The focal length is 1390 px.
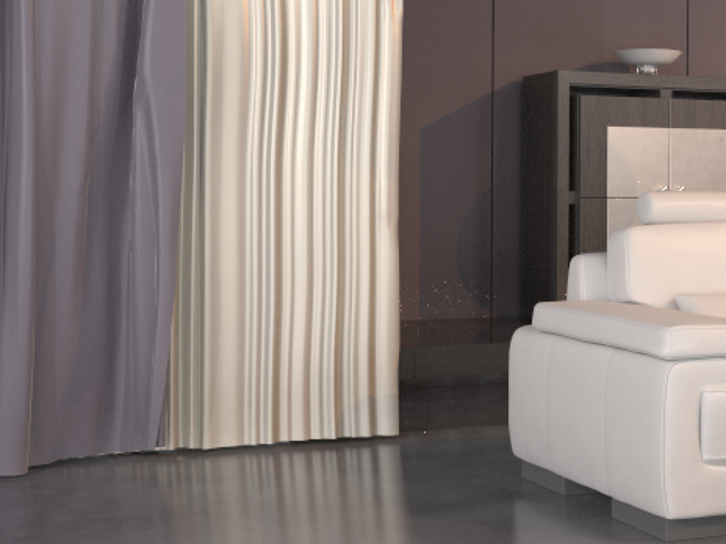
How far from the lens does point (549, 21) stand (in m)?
6.17

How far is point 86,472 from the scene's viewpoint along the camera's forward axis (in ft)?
14.1

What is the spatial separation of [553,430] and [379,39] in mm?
1601

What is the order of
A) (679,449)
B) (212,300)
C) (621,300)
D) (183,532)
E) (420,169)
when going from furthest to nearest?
1. (420,169)
2. (212,300)
3. (621,300)
4. (183,532)
5. (679,449)

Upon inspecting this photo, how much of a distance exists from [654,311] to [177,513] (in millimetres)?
1355

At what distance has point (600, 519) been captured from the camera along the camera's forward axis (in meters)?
3.56

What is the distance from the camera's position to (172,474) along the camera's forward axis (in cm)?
425

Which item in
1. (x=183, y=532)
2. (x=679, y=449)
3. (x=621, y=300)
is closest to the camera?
(x=679, y=449)

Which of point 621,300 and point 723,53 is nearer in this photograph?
point 621,300

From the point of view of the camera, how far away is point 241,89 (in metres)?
4.58

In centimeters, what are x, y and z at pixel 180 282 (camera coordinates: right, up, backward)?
(-58, -3, -457)

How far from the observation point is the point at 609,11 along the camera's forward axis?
625 centimetres

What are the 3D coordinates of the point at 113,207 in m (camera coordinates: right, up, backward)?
(-0.77, 0.20, -4.44)

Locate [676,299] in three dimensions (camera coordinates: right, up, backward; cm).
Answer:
(91, -8, -394)

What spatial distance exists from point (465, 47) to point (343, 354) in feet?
6.18

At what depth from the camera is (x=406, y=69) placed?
597cm

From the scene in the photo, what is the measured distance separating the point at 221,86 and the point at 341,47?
43cm

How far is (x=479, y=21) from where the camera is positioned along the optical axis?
6059 mm

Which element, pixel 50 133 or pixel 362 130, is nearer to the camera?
pixel 50 133

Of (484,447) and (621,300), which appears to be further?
(484,447)

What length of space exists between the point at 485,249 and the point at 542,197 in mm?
374

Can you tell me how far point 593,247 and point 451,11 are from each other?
1.21 metres

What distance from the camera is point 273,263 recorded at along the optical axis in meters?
4.62
